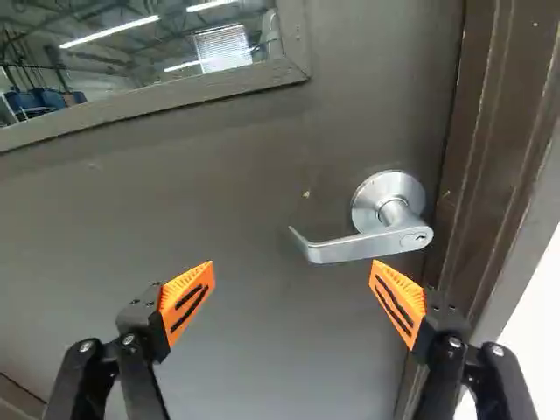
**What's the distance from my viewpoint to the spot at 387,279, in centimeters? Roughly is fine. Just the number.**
15

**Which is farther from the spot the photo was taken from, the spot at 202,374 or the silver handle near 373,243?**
spot at 202,374

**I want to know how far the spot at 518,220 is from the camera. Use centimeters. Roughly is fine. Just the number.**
16

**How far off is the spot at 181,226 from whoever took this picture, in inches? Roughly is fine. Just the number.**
10

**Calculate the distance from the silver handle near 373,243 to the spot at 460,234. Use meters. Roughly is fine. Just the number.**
0.10

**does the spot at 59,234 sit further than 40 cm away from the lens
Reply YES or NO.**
NO

